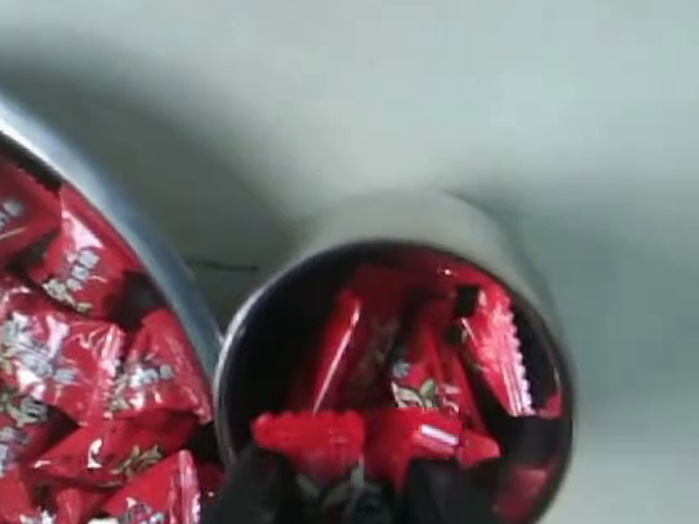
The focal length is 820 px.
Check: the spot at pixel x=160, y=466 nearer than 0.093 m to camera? no
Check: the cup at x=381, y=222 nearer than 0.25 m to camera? yes
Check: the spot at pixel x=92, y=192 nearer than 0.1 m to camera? no
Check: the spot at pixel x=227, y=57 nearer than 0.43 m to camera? yes
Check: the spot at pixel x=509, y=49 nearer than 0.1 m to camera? no
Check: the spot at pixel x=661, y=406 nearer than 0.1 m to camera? no
